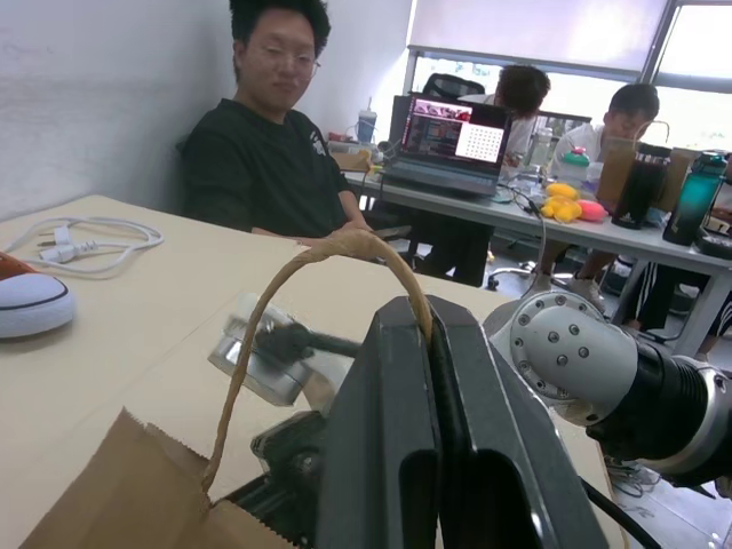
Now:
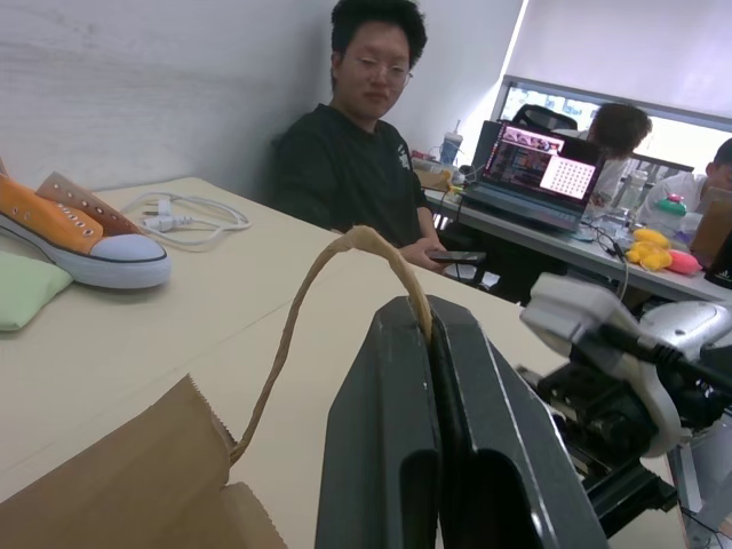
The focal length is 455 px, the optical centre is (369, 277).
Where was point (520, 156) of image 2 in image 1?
[433, 127]
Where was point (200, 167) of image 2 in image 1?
[99, 183]
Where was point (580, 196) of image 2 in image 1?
[494, 159]
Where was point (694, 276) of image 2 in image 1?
[603, 221]
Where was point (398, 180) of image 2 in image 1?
[315, 167]
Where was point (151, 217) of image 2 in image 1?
[48, 249]
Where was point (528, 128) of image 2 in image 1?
[437, 99]
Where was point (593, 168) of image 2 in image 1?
[501, 131]
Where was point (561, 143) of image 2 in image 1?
[469, 110]
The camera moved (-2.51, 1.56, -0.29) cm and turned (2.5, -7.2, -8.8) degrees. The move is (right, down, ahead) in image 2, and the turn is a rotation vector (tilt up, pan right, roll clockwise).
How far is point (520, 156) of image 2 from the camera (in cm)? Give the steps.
Same point in image 1: (433, 127)
Lens distortion: small
Corrected for the turn = (433, 127) rotated by (-2.5, 7.2, 8.8) degrees = (513, 161)
Parallax in x = 513 - 520 = -7 px, too small to triangulate
Depth ≈ 134.4 cm
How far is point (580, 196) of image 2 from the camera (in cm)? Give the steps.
Same point in image 1: (494, 159)
Lens distortion: small
Corrected for the turn = (494, 159) rotated by (-2.5, 7.2, 8.8) degrees = (572, 201)
Parallax in x = 572 - 580 = -8 px, too small to triangulate
Depth ≈ 129.2 cm
